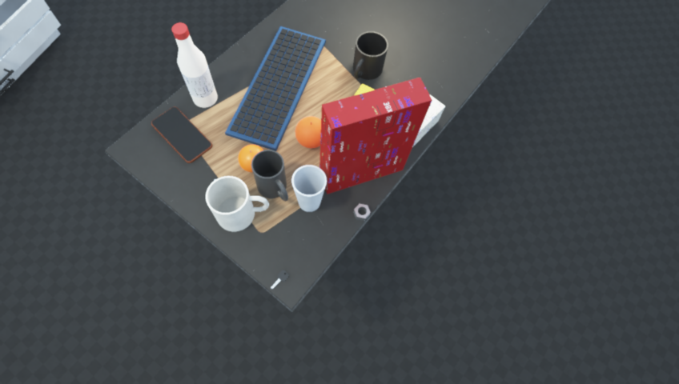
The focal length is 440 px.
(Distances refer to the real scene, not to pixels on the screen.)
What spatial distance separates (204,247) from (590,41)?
196.7 centimetres

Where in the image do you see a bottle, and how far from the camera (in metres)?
[194,68], 0.948 metres

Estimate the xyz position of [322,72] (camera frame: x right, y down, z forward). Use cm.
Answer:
(-4.5, -31.3, 113.9)

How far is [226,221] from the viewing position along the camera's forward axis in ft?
2.924

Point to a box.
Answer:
(371,133)

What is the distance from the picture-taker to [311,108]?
1.092 m

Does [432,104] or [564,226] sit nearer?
[432,104]

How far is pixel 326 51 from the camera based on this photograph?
45.97 inches

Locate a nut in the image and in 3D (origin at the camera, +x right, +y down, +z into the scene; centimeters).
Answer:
[364,209], at (5.7, 3.9, 98.2)

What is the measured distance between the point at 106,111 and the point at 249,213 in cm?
117.9

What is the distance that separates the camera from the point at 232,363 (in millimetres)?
1404

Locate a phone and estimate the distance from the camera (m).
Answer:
(182, 134), 1.031 m

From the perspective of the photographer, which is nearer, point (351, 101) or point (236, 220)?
point (351, 101)

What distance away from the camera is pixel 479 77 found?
3.819 feet

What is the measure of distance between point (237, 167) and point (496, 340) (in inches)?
41.77

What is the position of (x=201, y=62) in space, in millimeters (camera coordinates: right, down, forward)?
(-302, -283, 953)

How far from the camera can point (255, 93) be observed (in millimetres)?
1081

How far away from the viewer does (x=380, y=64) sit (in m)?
1.097

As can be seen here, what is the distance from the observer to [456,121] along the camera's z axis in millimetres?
1833

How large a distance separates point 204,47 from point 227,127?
3.435ft

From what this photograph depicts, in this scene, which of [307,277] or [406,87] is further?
[307,277]
